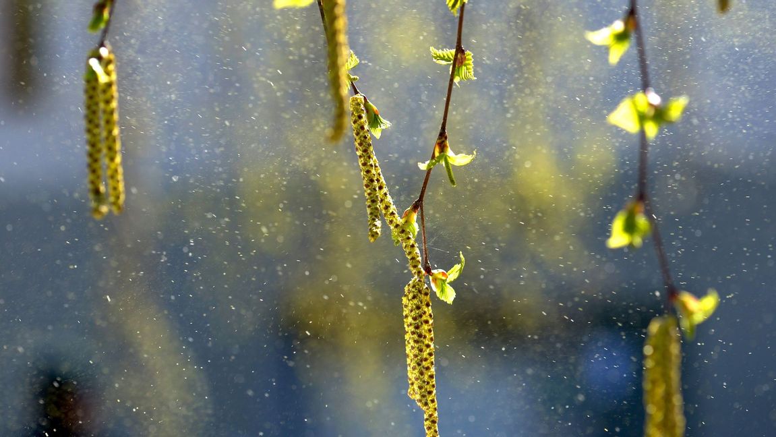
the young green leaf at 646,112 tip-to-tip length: 2.0 centimetres
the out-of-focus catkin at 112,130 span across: 0.5 centimetres
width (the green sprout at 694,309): 0.9 centimetres
